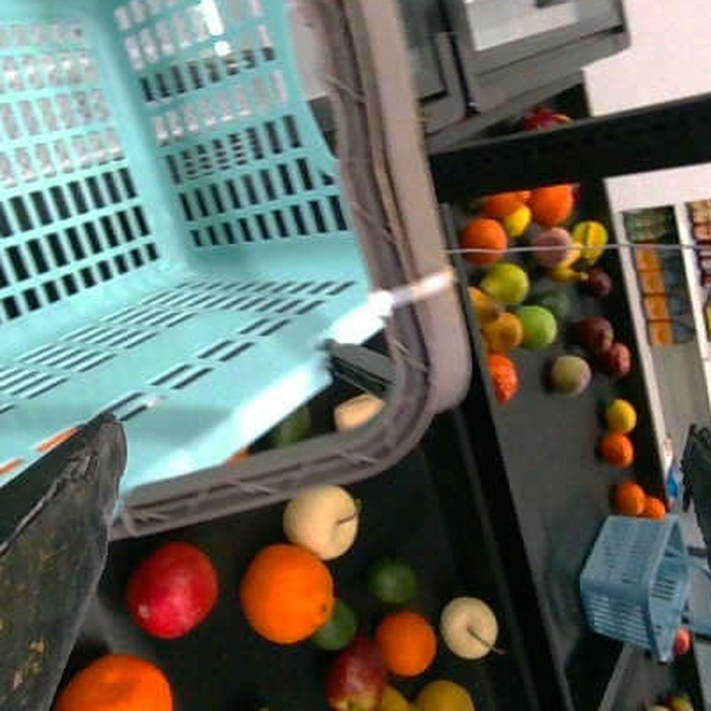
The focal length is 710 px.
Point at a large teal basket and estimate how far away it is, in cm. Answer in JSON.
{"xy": [66, 202], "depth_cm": 45.4}
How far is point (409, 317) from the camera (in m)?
0.21
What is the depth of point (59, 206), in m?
0.45
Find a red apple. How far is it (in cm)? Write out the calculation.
Location: (172, 588)
Edge pixels: (147, 557), (198, 623)
Span in pixels = √((198 - 147)² + (623 - 557)²) = 83 px
True span ≈ 7.5 cm
Depth = focal length × true span / span in pixels = 710 × 7.5 / 83 = 64.2 cm
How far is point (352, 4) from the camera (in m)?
0.19
